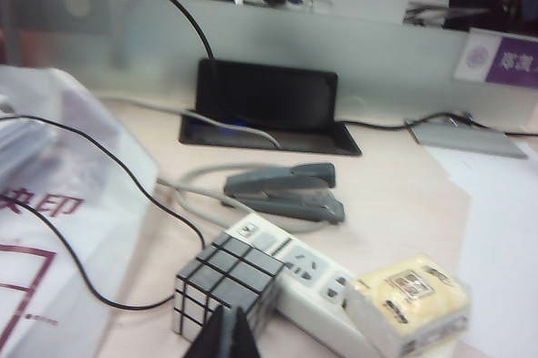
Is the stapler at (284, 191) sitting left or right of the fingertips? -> Going by the photo, right.
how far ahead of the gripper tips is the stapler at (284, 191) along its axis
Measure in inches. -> That'd be 11.8 inches.
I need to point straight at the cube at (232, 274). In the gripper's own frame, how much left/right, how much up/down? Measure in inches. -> Shift 0.7 inches left and 5.5 inches down.
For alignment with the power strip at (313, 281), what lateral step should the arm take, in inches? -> It's 1.6 inches right.
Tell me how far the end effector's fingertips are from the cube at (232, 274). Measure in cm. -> 20.2 centimeters in a straight line.
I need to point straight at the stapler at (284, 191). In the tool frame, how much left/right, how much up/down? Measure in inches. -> You'd move 0.9 inches right and 6.9 inches down.
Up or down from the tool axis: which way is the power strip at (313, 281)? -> It's down in the gripper's frame.
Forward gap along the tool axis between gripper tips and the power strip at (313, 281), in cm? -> About 16.9 centimeters, forward only.
